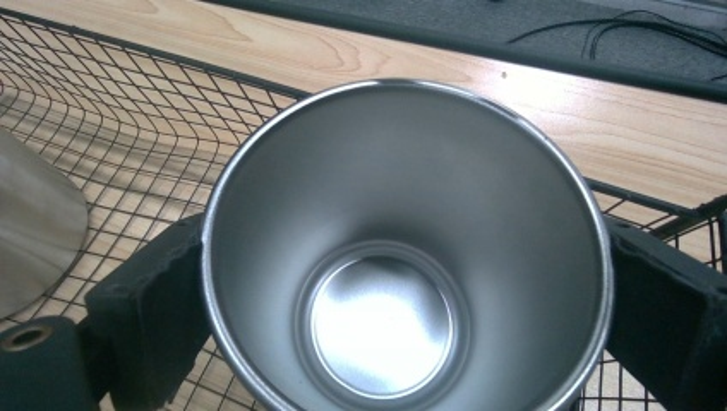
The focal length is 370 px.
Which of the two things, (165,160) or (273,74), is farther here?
(273,74)

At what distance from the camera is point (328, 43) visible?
0.861 ft

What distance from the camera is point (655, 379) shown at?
6.9cm

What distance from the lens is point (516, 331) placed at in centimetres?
9.2

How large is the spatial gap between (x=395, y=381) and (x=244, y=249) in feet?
0.19

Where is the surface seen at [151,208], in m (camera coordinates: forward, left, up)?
(0.202, 0.115, -0.002)

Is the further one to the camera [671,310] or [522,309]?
[522,309]

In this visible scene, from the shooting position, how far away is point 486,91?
0.777ft

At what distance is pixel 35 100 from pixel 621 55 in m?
1.40

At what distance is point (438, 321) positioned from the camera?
0.12 metres

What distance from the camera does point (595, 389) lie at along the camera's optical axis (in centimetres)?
15.8

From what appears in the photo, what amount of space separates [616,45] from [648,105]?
3.924 feet

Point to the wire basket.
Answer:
(120,110)

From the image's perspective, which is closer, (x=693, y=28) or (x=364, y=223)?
(x=364, y=223)

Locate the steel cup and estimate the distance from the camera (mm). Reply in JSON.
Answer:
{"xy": [383, 329], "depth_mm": 117}

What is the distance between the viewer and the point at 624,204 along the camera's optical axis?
0.649ft

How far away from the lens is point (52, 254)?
17.4 cm

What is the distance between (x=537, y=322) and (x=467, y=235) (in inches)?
1.17

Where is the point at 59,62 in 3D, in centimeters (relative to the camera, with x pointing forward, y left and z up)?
(25.8, 21.1, 9.9)
